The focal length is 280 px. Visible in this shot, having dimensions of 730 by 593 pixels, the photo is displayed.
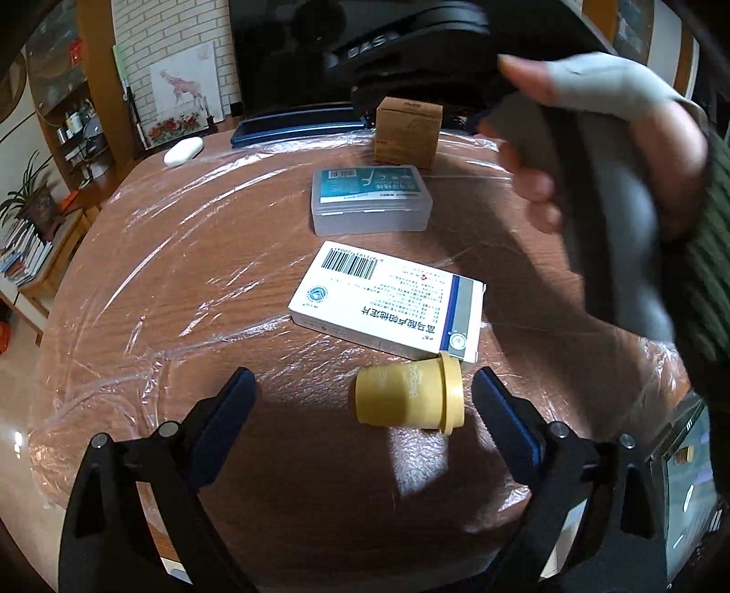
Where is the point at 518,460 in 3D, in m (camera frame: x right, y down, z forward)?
(0.048, 0.050, 0.066)

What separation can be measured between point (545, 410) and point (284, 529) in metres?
0.142

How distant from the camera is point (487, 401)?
95 mm

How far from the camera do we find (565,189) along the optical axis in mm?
77

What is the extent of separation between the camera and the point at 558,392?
0.124 metres

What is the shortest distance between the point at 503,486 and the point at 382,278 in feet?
0.402

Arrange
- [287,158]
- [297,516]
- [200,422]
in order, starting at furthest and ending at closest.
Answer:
1. [287,158]
2. [297,516]
3. [200,422]

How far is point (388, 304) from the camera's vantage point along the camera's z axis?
5.33 inches

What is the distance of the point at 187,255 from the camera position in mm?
175

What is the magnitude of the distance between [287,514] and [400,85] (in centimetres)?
21.4

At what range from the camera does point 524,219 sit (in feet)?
0.674

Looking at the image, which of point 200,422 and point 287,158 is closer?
point 200,422

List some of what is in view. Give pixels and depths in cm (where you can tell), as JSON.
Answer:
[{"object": "green sleeve", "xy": [703, 281]}, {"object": "brown cardboard box", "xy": [409, 132], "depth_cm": 21.3}, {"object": "film-covered table", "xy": [192, 292]}, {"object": "white medicine box", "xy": [388, 301], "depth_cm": 13.6}, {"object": "teal label", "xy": [372, 193], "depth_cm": 17.3}, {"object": "small yellow plastic bottle", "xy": [406, 397], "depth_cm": 10.1}]

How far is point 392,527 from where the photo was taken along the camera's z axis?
9.1cm

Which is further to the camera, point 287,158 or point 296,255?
point 287,158

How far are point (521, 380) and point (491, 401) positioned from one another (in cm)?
5.5

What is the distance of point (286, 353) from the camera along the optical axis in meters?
0.138

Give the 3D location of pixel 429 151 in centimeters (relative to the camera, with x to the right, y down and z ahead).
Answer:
(6.0, -13.3, 22.3)
